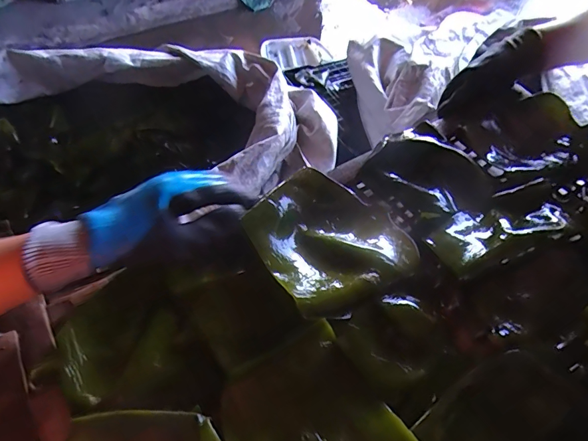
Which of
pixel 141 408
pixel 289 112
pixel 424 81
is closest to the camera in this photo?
pixel 141 408

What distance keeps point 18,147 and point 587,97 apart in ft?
7.144

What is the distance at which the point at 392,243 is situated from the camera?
47.9cm

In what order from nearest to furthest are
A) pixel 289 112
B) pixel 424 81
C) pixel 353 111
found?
pixel 289 112 < pixel 424 81 < pixel 353 111

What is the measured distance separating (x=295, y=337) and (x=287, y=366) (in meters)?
0.028

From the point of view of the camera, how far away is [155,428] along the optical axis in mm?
367

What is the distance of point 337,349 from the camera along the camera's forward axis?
0.397 m

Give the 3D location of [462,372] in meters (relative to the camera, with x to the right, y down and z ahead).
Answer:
(0.162, 0.148, 0.404)

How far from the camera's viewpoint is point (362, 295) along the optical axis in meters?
0.433

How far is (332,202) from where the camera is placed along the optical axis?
0.528m

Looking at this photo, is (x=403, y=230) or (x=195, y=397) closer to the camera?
(x=195, y=397)

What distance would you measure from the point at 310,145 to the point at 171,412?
88.8cm

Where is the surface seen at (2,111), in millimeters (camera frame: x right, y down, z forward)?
(-841, -313, 1087)

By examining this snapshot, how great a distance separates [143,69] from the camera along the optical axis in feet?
4.223

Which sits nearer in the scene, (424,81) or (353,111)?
(424,81)

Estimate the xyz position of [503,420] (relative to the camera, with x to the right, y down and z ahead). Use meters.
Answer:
(0.195, 0.187, 0.393)

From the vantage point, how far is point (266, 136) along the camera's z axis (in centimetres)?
101.8

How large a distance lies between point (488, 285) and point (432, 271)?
61 millimetres

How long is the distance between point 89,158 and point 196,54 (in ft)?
1.635

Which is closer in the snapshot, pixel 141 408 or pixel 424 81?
pixel 141 408

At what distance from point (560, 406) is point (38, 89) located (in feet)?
4.709

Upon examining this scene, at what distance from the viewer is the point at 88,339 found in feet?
1.354

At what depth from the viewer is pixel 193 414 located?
373 millimetres
